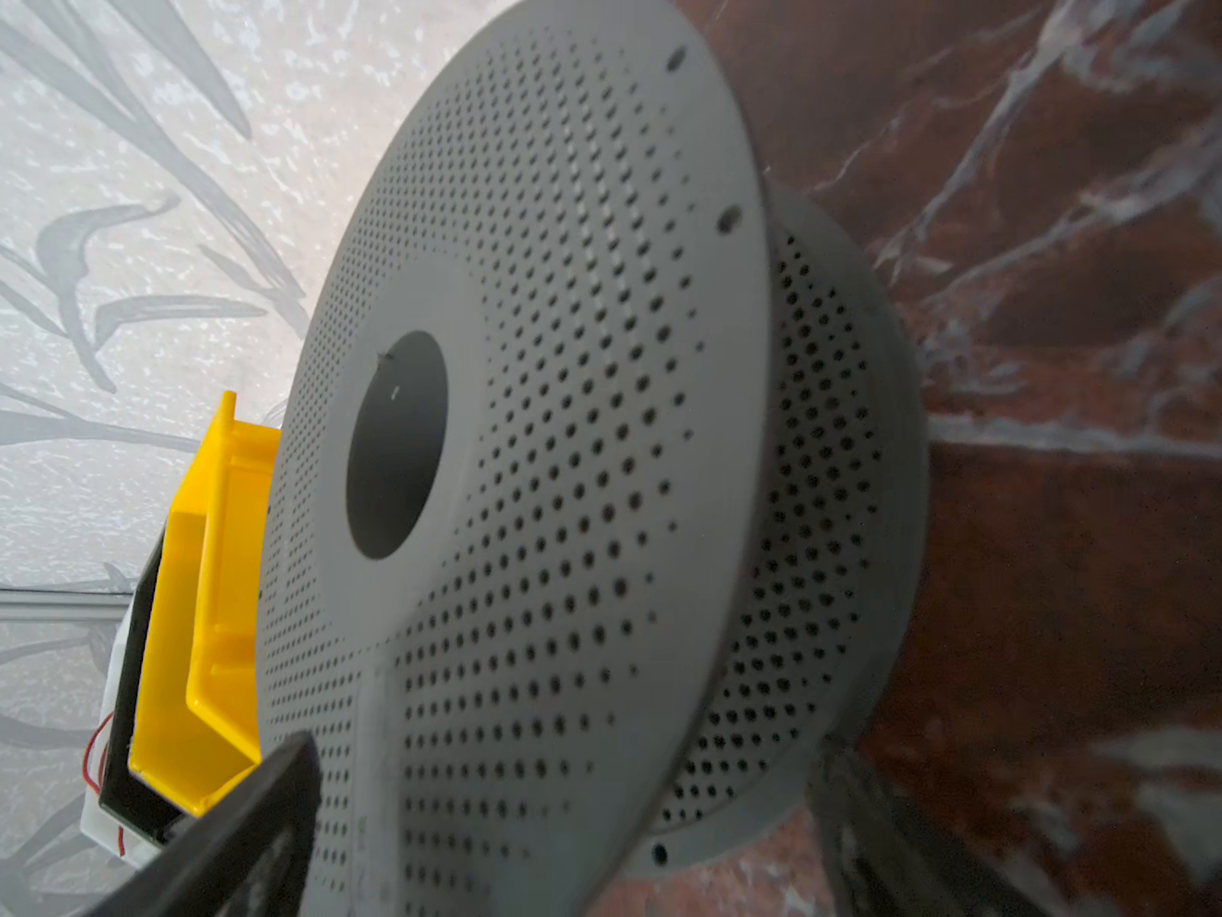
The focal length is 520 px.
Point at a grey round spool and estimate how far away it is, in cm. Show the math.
Location: (838, 549)
Opposite edges: (747, 842), (868, 267)
Apparent size = √((868 − 747)² + (842 − 267)²) = 588 px
Real size ≈ 12.1 cm
Distance = focal length × real size ÷ apparent size = 520 × 12.1 ÷ 588 = 10.7 cm
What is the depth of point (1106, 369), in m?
0.085
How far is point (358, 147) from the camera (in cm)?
33.9
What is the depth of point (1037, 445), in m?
0.089
